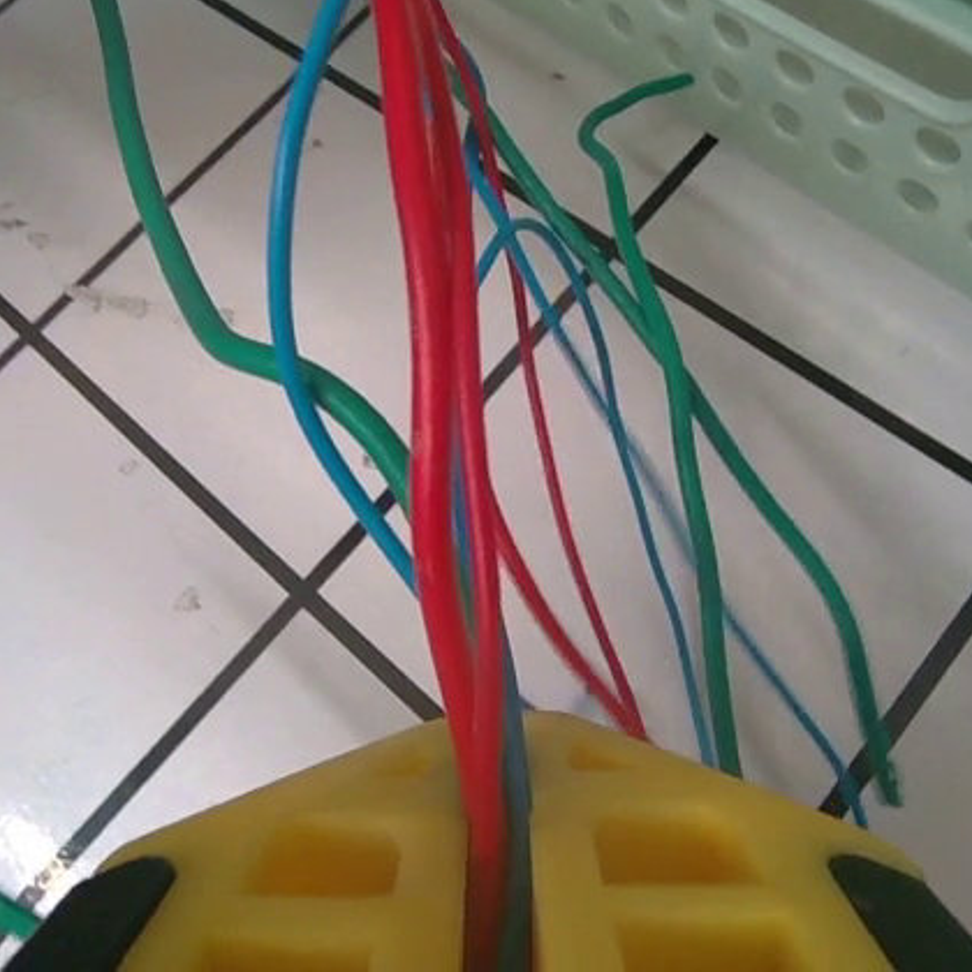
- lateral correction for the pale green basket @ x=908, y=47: Right by 64 mm
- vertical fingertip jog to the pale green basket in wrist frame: Up by 62 mm
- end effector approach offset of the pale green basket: 85 mm
